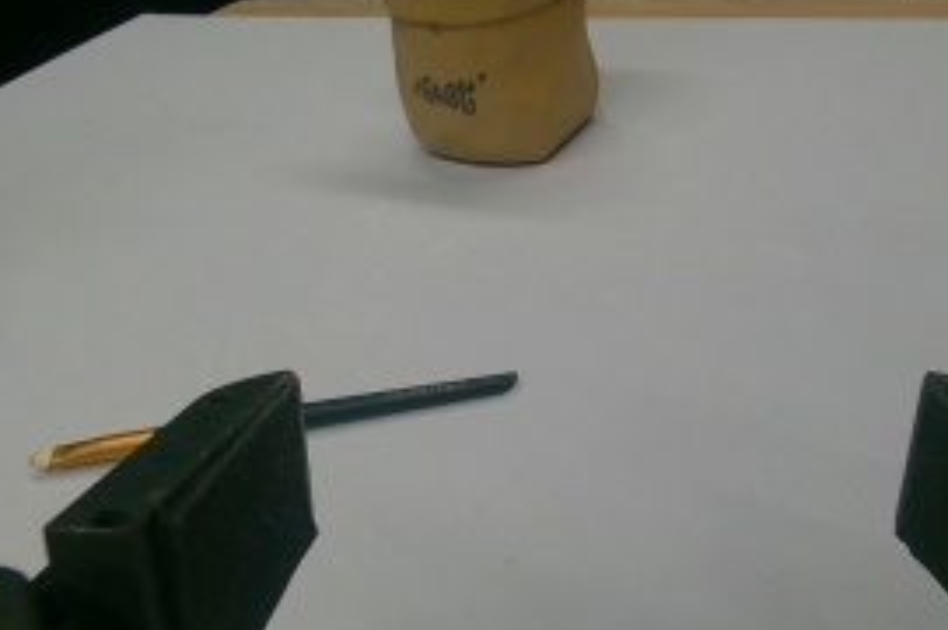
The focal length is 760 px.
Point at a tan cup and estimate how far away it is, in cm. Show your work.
Pixel: (498, 68)
Edges: (397, 70), (596, 70)
Size in pixels = 596 - 397 = 199 px
Real size ≈ 8.1 cm
Distance from the camera = focal length × real size / size in pixels = 760 × 8.1 / 199 = 30.9 cm
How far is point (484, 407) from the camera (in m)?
0.22
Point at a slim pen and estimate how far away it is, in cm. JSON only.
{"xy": [330, 414], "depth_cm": 22.1}
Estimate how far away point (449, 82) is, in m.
0.29
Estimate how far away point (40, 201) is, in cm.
38.2
